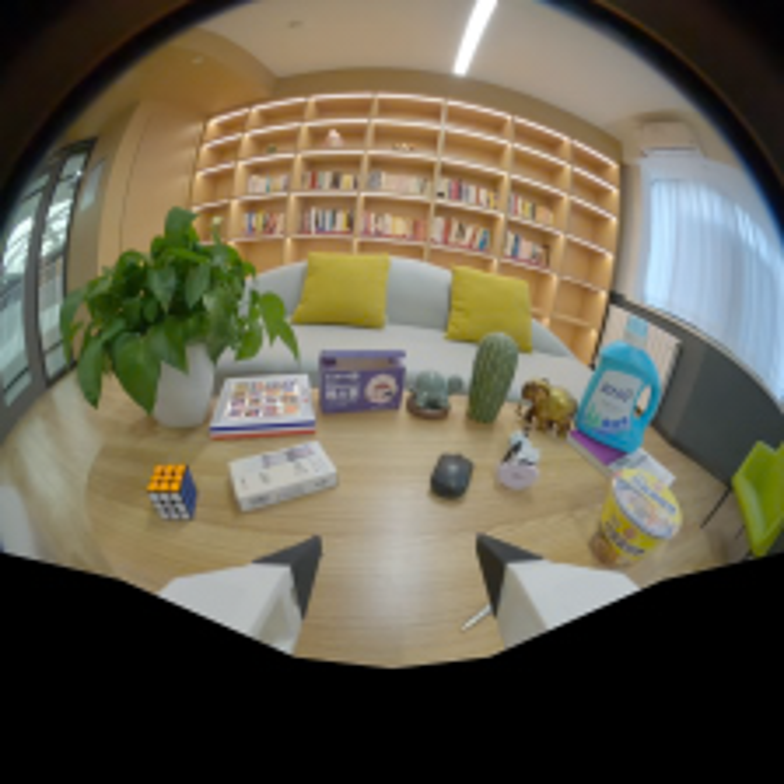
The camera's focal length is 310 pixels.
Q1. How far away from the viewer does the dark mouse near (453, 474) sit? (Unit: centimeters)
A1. The distance from the camera to the dark mouse near (453, 474) is 41.7 cm.

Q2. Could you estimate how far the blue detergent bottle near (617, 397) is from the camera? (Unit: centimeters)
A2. The depth of the blue detergent bottle near (617, 397) is 48.8 cm.

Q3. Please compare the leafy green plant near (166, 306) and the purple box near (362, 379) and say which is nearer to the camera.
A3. In the comparison between the leafy green plant near (166, 306) and the purple box near (362, 379), the closer to the camera is the leafy green plant.

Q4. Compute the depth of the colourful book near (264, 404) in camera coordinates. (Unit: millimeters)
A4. The distance between the lens and the colourful book near (264, 404) is 530 mm.

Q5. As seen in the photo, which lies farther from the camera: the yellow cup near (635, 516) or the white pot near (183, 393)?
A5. Of the yellow cup near (635, 516) and the white pot near (183, 393), the camera is farther from the white pot.

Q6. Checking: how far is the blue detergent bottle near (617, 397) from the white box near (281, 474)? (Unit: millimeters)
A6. Between the blue detergent bottle near (617, 397) and the white box near (281, 474), the distance is 615 mm.

